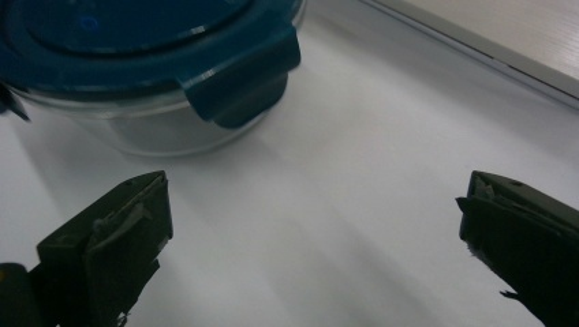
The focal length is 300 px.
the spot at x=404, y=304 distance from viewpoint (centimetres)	12.3
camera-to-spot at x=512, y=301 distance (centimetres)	12.3
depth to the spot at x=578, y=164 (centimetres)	15.7
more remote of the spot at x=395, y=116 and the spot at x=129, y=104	spot at x=395, y=116
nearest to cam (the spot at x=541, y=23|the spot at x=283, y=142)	spot at x=283, y=142
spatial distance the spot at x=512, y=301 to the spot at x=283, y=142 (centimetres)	12.8
